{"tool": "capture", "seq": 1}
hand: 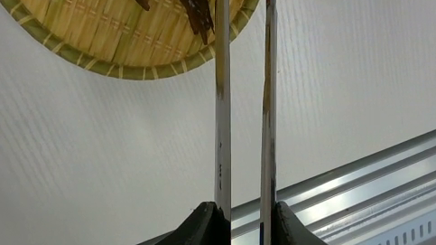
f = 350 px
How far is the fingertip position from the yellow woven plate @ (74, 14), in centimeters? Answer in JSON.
{"estimate_cm": 17.4}
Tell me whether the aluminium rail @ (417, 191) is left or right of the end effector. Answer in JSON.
{"estimate": "right"}
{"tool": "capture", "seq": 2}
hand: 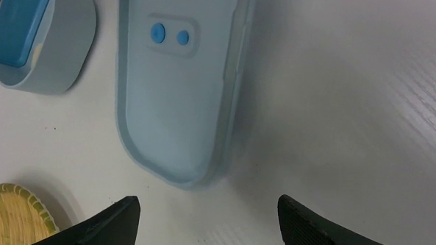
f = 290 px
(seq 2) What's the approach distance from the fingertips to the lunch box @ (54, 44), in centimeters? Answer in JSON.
{"estimate_cm": 12.4}
